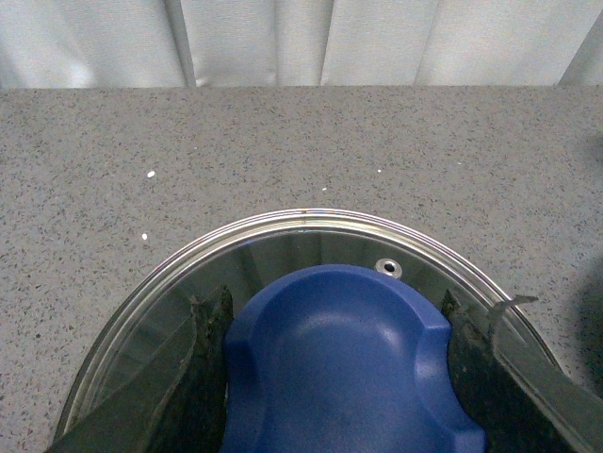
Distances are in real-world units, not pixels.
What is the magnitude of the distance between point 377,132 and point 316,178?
0.083m

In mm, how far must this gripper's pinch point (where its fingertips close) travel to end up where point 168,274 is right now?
74

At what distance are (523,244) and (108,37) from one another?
37.6 centimetres

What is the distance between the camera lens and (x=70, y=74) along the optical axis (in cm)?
35.2

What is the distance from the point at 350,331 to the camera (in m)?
0.091

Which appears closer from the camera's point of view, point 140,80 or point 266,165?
point 266,165

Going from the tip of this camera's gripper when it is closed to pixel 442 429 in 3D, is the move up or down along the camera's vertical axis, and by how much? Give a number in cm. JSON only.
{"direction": "down", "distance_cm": 2.1}

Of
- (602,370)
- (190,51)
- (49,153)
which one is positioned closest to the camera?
(602,370)

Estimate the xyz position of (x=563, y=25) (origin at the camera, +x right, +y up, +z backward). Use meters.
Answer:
(0.247, 0.194, -0.350)

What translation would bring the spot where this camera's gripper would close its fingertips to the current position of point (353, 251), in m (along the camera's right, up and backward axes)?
(0.011, 0.011, -0.052)

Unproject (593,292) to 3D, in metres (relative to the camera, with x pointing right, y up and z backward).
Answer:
(0.198, -0.040, -0.252)

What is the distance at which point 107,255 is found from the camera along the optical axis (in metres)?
0.251

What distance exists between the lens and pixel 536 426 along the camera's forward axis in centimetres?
6.5

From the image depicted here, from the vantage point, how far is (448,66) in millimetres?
376

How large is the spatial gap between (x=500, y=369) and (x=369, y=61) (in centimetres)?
34.6

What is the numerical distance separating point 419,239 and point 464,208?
0.158m

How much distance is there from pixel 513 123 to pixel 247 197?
0.269 m

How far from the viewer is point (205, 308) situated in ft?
0.285

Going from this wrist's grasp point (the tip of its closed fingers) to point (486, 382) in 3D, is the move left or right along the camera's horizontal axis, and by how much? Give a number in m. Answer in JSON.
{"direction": "right", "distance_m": 0.026}

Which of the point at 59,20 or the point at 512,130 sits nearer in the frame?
the point at 59,20

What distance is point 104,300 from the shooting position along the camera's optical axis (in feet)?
0.759

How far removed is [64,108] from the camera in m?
0.341

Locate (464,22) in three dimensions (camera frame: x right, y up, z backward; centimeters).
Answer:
(15.0, 19.2, -34.0)

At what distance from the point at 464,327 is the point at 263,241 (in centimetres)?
8.6

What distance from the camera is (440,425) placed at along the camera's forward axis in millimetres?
76

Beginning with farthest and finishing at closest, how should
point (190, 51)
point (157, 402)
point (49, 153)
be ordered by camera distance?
point (190, 51), point (49, 153), point (157, 402)

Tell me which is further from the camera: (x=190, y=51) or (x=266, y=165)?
(x=190, y=51)
